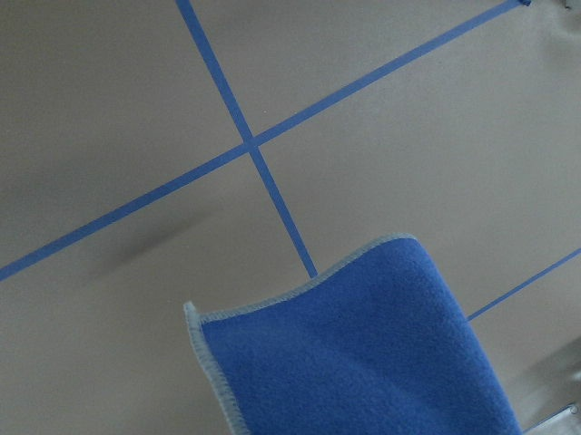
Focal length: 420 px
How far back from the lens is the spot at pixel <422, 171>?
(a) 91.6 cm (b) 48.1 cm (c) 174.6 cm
(b) 48.1 cm

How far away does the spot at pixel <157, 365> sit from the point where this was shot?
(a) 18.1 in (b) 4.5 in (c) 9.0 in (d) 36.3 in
(a) 18.1 in

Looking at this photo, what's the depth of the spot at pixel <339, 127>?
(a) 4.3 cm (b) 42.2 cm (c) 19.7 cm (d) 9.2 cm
(b) 42.2 cm

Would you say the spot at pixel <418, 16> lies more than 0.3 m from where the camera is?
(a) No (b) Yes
(b) Yes

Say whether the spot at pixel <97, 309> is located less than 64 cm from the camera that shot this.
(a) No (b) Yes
(b) Yes

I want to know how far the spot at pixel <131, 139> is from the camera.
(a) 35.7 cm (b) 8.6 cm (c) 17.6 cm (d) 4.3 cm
(a) 35.7 cm

